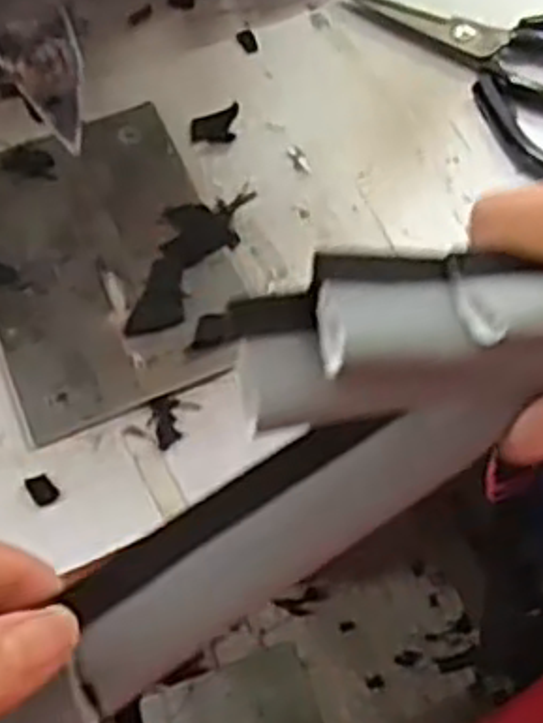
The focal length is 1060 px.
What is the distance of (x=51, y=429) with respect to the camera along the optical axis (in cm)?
39.0

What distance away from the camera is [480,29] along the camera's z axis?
0.466 metres

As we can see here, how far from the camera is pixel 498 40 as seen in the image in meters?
0.461

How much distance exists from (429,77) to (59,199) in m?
0.170

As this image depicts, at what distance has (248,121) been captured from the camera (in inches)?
18.10

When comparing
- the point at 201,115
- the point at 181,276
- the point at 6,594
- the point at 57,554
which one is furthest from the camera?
the point at 201,115

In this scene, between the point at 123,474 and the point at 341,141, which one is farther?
the point at 341,141

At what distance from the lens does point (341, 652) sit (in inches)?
40.24

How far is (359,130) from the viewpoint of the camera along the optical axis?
453 mm

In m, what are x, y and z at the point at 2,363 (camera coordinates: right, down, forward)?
(-0.100, 0.000, 0.406)

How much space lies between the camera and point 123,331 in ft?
1.335

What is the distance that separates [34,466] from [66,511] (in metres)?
0.021

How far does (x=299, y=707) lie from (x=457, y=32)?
0.518 meters

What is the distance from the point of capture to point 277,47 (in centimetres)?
48.2

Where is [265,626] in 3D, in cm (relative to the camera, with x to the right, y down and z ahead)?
(-0.4, 25.4, 105.2)

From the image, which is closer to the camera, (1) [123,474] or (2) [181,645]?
(2) [181,645]

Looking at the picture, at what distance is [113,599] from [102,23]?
0.312 metres

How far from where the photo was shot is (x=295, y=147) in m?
0.450

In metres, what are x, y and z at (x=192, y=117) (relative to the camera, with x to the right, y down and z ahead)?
(-0.035, -0.107, 0.462)

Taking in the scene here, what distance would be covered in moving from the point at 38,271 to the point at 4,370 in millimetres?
45

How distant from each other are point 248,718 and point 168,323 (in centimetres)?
47.4

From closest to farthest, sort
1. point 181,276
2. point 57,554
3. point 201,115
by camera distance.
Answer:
point 57,554 → point 181,276 → point 201,115

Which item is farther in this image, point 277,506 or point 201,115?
point 201,115
